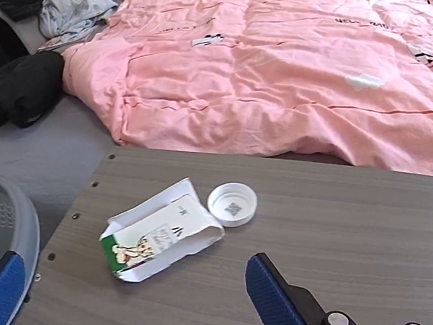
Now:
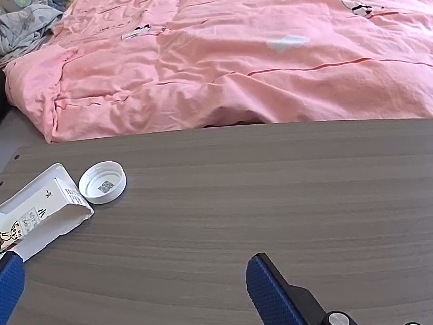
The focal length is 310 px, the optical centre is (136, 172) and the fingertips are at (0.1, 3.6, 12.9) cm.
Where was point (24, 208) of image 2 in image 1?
[152, 222]
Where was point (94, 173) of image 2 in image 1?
[220, 192]
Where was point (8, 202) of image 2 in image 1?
[128, 213]
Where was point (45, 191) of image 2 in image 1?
[178, 208]
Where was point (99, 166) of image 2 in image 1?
[225, 187]
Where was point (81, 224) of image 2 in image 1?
[210, 245]
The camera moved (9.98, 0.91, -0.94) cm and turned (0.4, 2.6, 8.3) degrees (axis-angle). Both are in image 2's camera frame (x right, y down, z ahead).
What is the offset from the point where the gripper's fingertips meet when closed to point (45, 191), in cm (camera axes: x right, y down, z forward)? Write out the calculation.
Same point in image 1: (178, 208)
Lens distortion: small
With the camera's turn undone = (178, 208) rotated by (-0.4, -2.6, -8.3) degrees = (169, 205)
Disparity in x = 169 - 45 = 124 px
Pixels from centre = 169 - 136 = 33 px
Depth = (focal length * move right - pixels from centre * move ahead) / disparity = (310 * 9.98 - 33 * (-0.94)) / 124 = (3093.8 - (-31.02)) / 124 = 3124.82 / 124 = 25.2 cm
Right of the camera ~ -7.6 cm
Down from the camera ~ 1.6 cm
From the fingertips = (right, down, depth) - fingertips = (-7.6, 1.6, 25.2) - (0.1, 3.6, 12.9) = (-7.7, -2.0, 12.3) cm
Between the fingers? no
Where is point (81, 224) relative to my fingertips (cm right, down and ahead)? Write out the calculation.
Same point in image 1: (210, 245)
Lens distortion: small
With the camera's turn undone = (210, 245) rotated by (-0.4, -2.6, -8.3) degrees = (205, 236)
Disparity in x = 205 - 81 = 124 px
Pixels from centre = 205 - 136 = 69 px
Depth = (focal length * move right - pixels from centre * move ahead) / disparity = (310 * 9.98 - 69 * (-0.94)) / 124 = (3093.8 - (-64.86)) / 124 = 3158.66 / 124 = 25.5 cm
Right of the camera = (x - centre x) * depth / focal length = (81 - 136) * 25.5 / 310 = -4.5 cm
Down from the camera = (y - centre y) * depth / focal length = (224 - 172) * 25.5 / 310 = 4.3 cm
From the fingertips = (right, down, depth) - fingertips = (-4.5, 4.3, 25.5) - (0.1, 3.6, 12.9) = (-4.6, 0.7, 12.6) cm
Between the fingers? no
